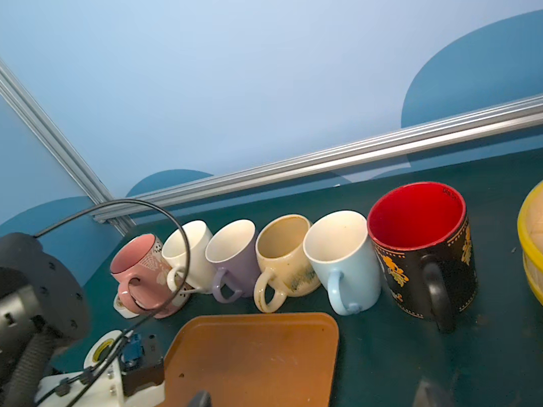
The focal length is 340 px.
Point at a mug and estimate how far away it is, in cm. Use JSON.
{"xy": [419, 229], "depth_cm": 42.5}
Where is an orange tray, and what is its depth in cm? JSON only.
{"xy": [261, 359], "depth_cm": 44.2}
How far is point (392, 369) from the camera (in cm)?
36.6
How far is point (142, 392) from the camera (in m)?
0.274
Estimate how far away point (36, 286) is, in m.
0.205
